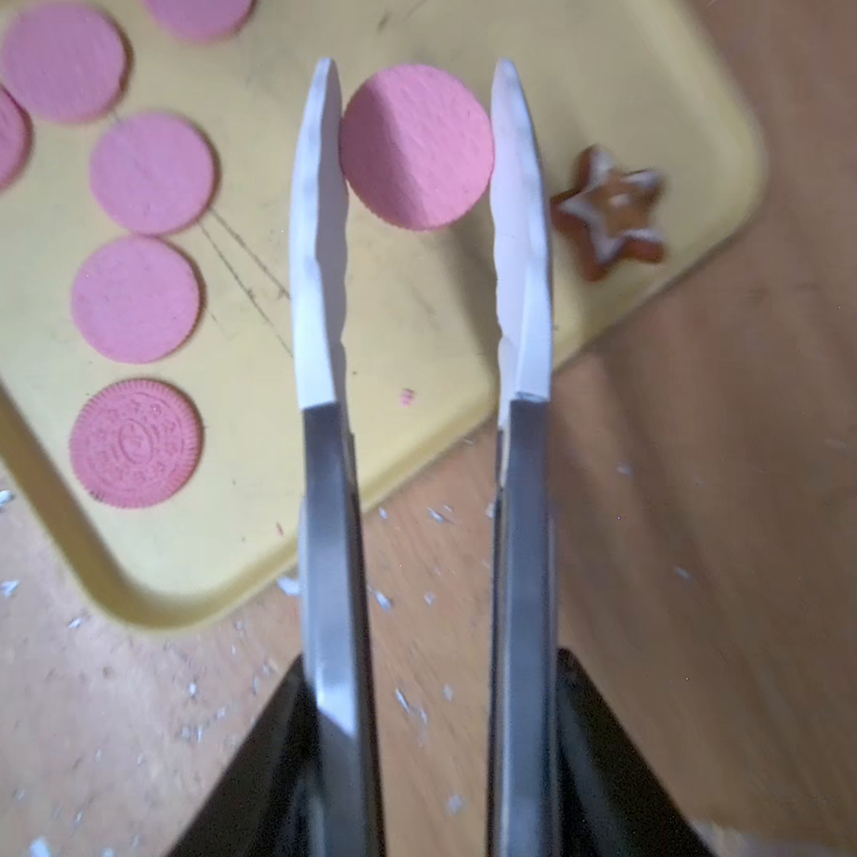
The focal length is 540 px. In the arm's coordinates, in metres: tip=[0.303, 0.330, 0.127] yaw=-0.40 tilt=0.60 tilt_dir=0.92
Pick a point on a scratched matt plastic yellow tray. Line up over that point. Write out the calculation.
Scratched matt plastic yellow tray: pixel (600, 4)
Spot straight below the gripper: (424, 680)
Gap right in the image ≈ 0.093 m
Gap up in the image ≈ 0.215 m
Image right, in the arm's axes = (cos(yaw), sin(yaw)) = (cos(-0.40), sin(-0.40)) = (0.921, -0.389)
Image up, in the arm's axes = (-sin(yaw), cos(yaw)) = (0.389, 0.921)
Move = gap right · image right + gap up · image up = 0.093 · (0.921, -0.389) + 0.215 · (0.389, 0.921) = (0.169, 0.162) m
Goal = tip + move = (0.303, 0.330) + (0.169, 0.162) = (0.472, 0.492) m
Length of the move = √(0.169² + 0.162²) = 0.234 m
Lined up to begin with (within 0.02 m)? 0.234 ≥ 0.02, so no
